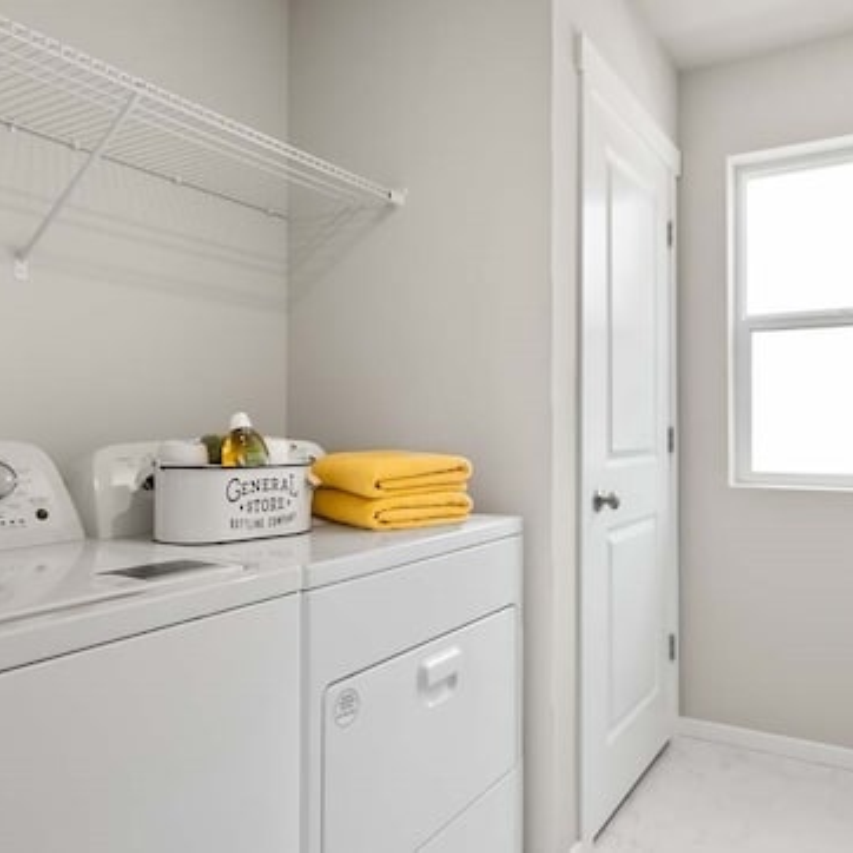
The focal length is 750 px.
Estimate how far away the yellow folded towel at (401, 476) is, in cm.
157.2
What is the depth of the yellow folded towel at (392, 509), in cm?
156.7
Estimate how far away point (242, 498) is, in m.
1.333
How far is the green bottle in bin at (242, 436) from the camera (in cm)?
141.6
